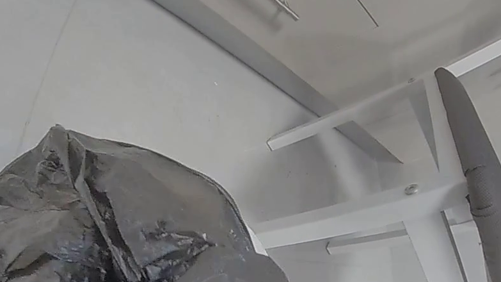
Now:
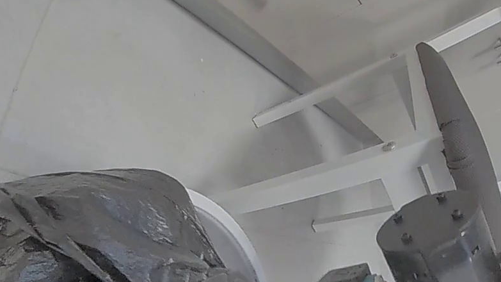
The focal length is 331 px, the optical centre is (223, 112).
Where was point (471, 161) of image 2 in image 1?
[495, 209]
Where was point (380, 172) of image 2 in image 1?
[402, 214]
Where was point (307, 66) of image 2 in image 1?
[323, 88]
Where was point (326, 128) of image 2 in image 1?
[341, 149]
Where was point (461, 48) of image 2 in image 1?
[479, 70]
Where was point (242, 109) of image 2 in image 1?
[257, 133]
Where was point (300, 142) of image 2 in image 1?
[315, 164]
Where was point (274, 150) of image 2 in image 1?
[289, 173]
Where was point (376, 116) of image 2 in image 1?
[391, 135]
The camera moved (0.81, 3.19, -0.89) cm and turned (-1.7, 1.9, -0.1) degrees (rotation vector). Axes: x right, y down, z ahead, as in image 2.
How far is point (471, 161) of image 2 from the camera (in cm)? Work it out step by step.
Same point in image 1: (495, 209)
Lens distortion: too large to triangulate
Depth: about 24.0 cm
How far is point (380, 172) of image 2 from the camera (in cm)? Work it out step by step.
Same point in image 1: (402, 214)
Lens distortion: too large to triangulate
Depth: about 30.3 cm
